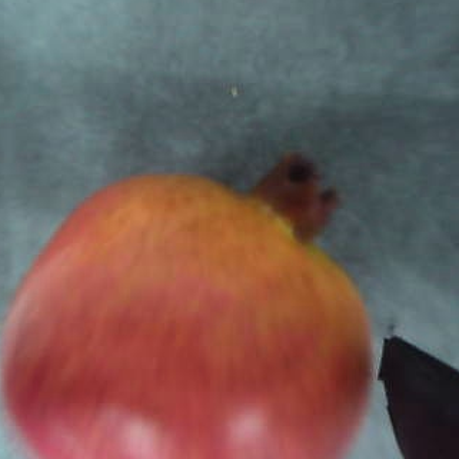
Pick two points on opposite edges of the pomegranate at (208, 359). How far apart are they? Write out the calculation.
Real size: about 7.0 cm
Edge pixels: (1, 388), (370, 338)
Size in the image = sqrt((370 - 1)^2 + (388 - 338)^2) = 372 px
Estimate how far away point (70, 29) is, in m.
0.186
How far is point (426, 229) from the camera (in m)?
0.158
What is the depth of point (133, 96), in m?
0.182
